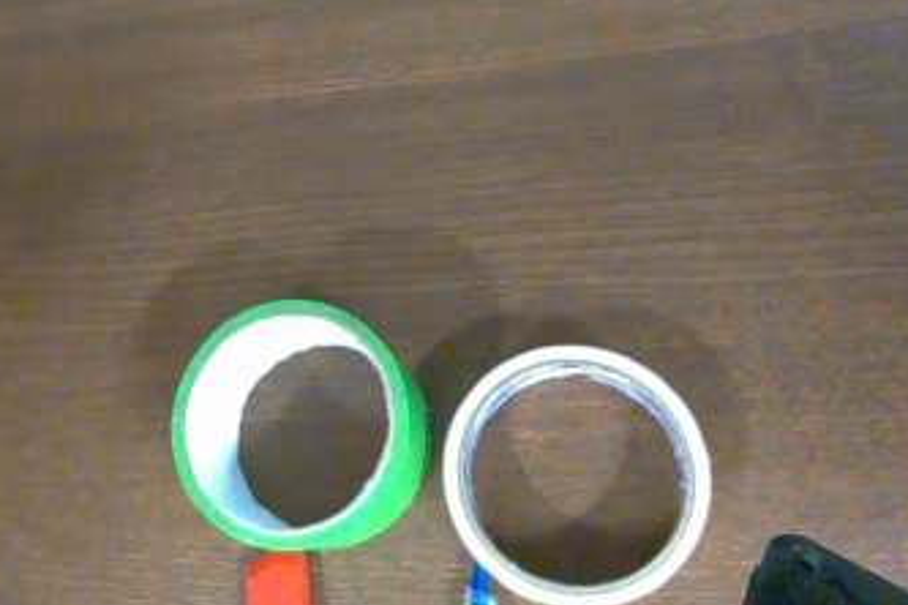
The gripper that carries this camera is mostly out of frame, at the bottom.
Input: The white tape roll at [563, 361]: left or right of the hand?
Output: Right
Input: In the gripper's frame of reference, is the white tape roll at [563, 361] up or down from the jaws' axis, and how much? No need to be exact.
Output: 103 mm down
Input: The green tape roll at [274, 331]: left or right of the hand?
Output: Left
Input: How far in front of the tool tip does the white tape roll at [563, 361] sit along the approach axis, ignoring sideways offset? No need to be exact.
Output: Approximately 209 mm
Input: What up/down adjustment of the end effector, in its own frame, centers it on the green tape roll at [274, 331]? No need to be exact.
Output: 103 mm down
